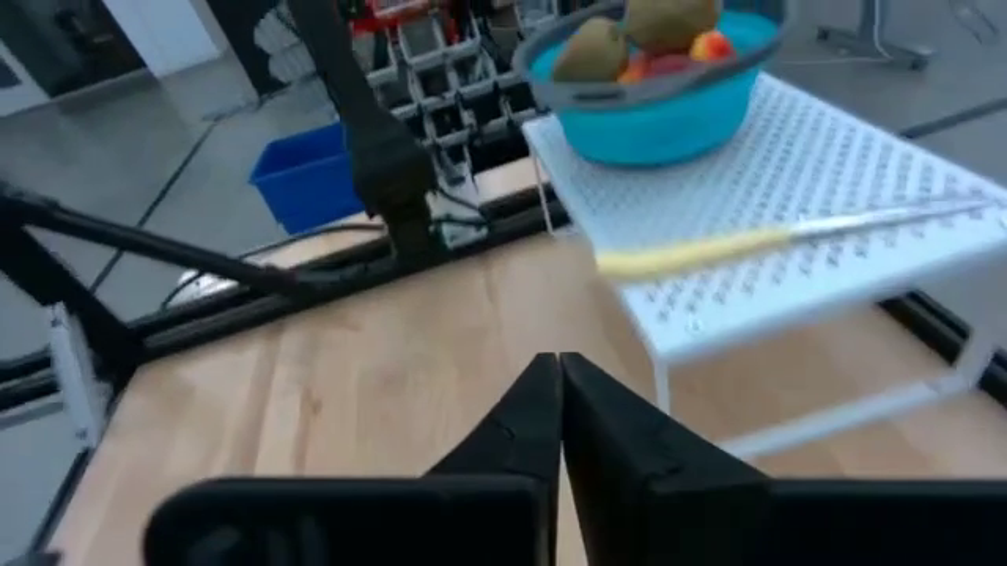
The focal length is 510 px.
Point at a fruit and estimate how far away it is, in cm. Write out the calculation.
Position in the image: (592, 60)
Edge pixels: (564, 49), (627, 49)
Span in pixels = 627 - 564 = 63 px
True span ≈ 4.6 cm
Distance from the camera = focal length · true span / span in pixels = 510 · 4.6 / 63 = 37.2 cm
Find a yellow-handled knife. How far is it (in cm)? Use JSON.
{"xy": [663, 261], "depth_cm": 29.2}
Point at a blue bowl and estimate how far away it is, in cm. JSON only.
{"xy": [658, 128], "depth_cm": 33.2}
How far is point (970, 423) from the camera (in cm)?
32.2
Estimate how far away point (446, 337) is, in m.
0.498
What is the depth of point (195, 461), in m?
0.456
